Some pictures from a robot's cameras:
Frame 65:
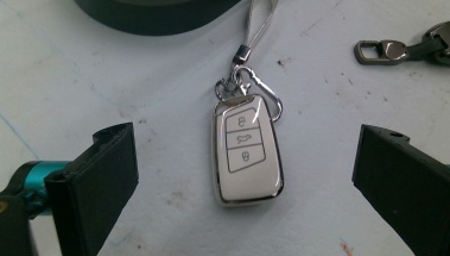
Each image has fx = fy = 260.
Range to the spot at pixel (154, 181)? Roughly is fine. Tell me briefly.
Approximately 161 mm.
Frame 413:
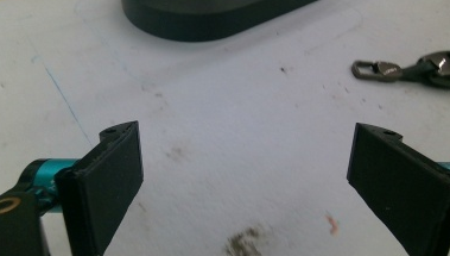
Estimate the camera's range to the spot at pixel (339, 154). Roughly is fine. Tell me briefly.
Depth: 190 mm.
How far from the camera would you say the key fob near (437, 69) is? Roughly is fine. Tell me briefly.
It's about 235 mm away.
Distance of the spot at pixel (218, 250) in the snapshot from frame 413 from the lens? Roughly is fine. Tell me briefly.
That's 144 mm.
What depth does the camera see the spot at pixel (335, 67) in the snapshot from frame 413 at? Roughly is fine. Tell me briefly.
Its depth is about 249 mm.
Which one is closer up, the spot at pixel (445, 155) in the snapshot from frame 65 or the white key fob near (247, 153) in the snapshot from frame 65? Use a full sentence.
The white key fob near (247, 153) in the snapshot from frame 65 sits closer.
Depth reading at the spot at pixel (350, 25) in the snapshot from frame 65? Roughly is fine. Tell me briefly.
Somewhere near 232 mm.
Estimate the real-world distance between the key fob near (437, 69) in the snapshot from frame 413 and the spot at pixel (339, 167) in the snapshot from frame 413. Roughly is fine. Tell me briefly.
My estimate is 148 mm.
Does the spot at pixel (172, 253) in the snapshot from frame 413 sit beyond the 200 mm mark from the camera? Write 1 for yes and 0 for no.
0
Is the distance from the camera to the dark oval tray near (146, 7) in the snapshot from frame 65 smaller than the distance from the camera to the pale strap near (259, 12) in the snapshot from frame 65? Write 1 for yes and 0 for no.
1
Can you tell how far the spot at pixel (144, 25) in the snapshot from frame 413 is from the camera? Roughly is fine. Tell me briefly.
Close to 248 mm.
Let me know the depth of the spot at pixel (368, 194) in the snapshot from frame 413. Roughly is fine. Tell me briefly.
It's 90 mm away.
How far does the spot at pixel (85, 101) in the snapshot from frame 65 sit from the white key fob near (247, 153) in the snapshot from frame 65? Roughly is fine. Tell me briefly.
Around 115 mm, point to point.
